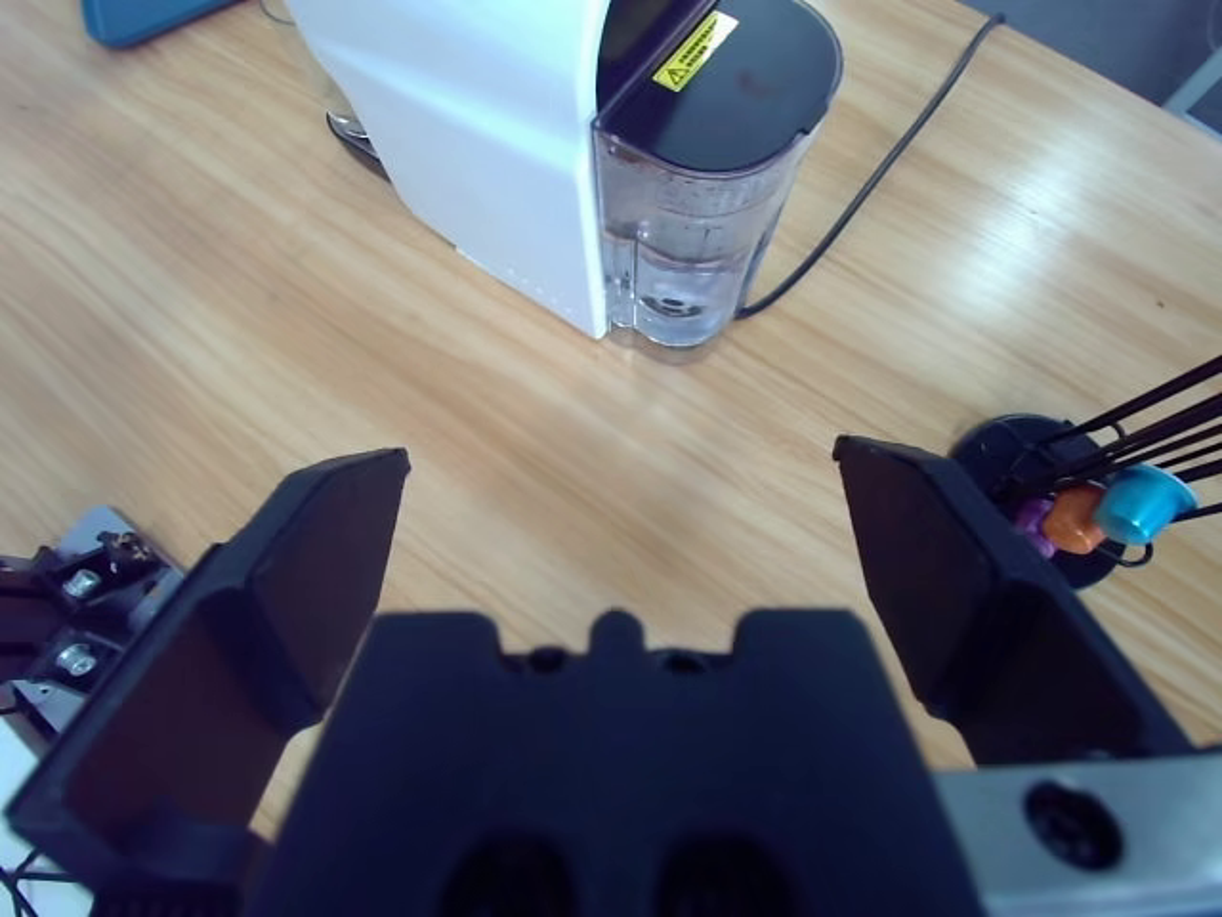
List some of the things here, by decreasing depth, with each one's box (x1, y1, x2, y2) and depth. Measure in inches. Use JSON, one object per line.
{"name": "orange coffee capsule", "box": [1043, 483, 1106, 554], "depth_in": 10.8}
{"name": "white coffee machine", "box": [288, 0, 842, 348], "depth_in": 9.0}

